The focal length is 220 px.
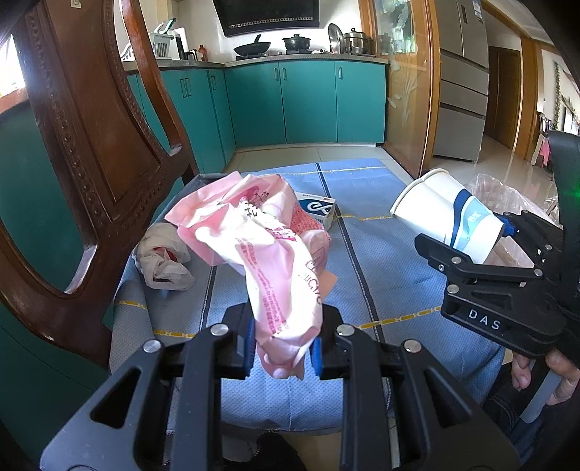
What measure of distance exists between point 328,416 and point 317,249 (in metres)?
0.133

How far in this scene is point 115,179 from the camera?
191mm

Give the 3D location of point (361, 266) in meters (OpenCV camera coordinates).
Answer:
(0.088, 0.036, 0.231)

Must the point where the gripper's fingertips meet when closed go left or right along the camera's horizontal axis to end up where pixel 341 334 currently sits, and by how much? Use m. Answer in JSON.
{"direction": "right", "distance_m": 0.022}

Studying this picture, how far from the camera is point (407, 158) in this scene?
131.2 centimetres

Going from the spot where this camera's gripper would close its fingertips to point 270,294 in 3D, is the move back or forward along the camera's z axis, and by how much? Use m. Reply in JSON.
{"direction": "back", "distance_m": 0.041}

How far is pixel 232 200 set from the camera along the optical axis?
0.125 meters

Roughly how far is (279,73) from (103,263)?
1.704 meters

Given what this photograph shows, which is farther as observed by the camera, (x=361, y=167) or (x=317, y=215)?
(x=361, y=167)

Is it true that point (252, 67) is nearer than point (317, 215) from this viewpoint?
No

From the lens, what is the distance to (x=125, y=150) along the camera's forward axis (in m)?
0.214

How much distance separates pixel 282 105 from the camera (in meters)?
1.517

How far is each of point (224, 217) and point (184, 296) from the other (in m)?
0.161

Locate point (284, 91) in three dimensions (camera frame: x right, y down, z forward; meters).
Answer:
(0.024, -1.072, 1.440)

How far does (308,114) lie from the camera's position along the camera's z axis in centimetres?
155.7

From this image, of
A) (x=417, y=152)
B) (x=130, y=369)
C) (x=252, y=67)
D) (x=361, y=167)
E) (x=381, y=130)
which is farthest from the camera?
(x=381, y=130)

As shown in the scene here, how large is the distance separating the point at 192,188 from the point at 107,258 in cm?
23.7

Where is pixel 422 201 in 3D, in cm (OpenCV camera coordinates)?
(10.8, -2.4, 14.4)

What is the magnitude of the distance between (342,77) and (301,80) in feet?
1.039

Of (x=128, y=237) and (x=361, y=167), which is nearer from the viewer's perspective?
(x=128, y=237)

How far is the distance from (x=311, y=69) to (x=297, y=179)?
1457 millimetres

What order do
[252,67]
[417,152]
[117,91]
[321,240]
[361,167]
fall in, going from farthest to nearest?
[252,67]
[417,152]
[361,167]
[117,91]
[321,240]

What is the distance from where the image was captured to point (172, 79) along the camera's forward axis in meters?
0.703

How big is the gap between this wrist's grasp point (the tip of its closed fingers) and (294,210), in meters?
0.050

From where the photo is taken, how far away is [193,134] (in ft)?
3.181

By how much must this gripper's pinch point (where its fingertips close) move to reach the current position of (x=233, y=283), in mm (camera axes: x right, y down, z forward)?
(-52, 21, 106)

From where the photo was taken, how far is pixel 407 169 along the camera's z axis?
1.318m
